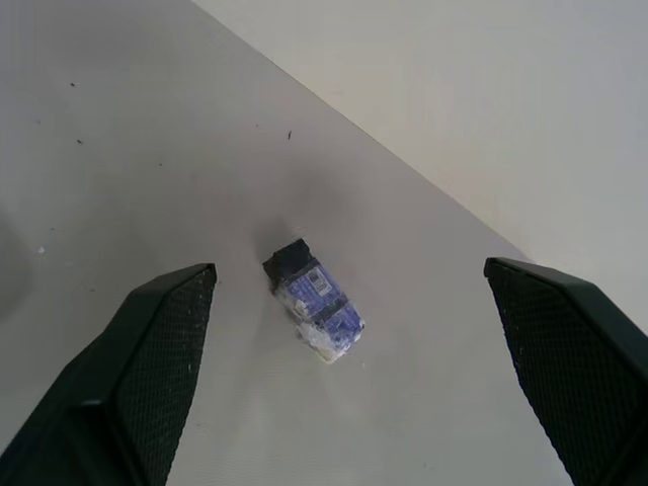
> what is distance of pixel (x=288, y=452) to the camera
Tell me briefly.
Pixel (x=288, y=452) sits about 0.147 m away.
> Guess how far pixel (x=559, y=436) is from the lens. Tell me briefly.
It's 0.071 m away.
> Need depth of pixel (x=379, y=141) from the camera. Tell me briefly.
About 0.260 m.
> Looking at this photo, is pixel (x=290, y=316) or pixel (x=578, y=308) farther from where the picture was taken? Tell me briefly.
Pixel (x=290, y=316) is the farther one.
